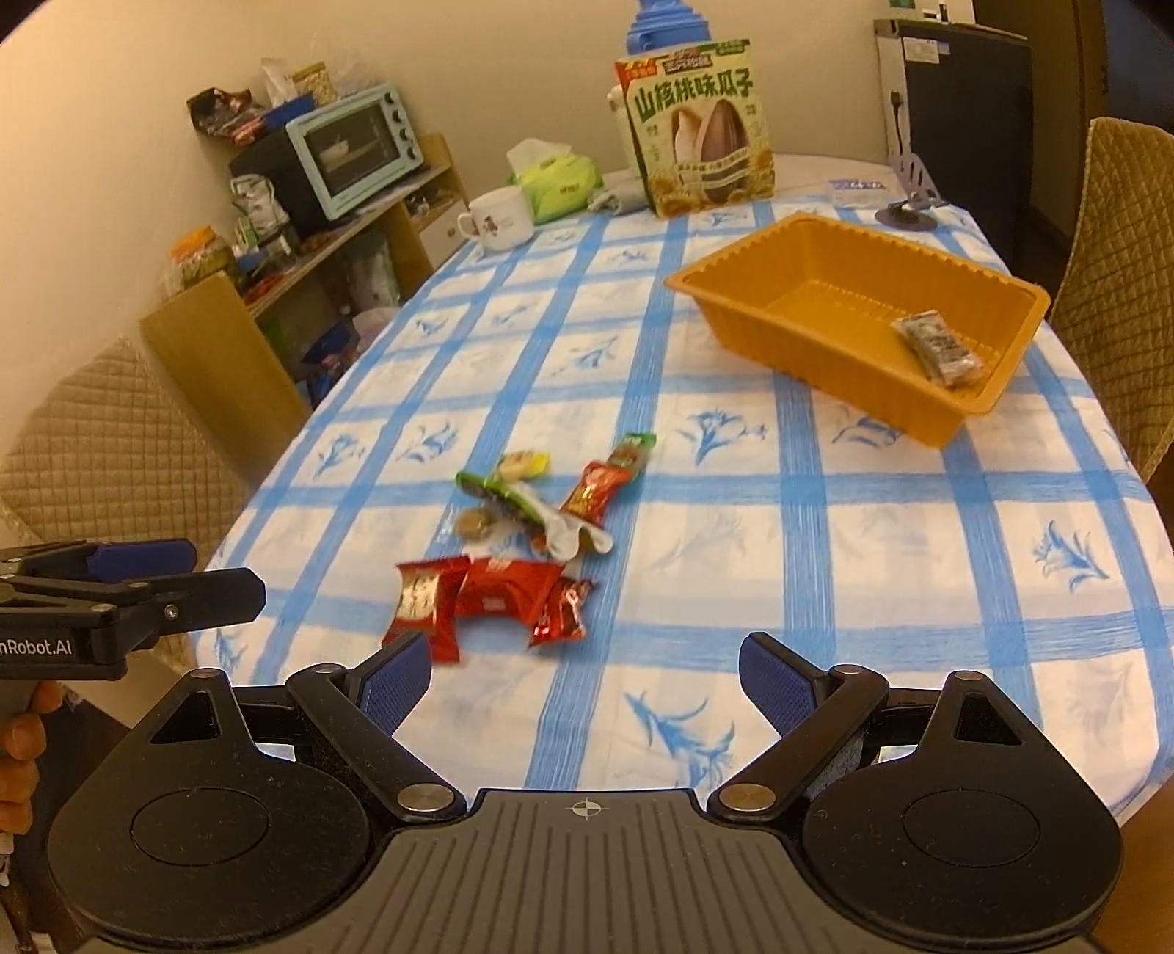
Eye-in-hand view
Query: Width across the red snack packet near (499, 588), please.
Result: about 3.4 centimetres
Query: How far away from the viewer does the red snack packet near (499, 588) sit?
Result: about 30.8 centimetres
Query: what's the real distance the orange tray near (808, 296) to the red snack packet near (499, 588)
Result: about 40.1 centimetres
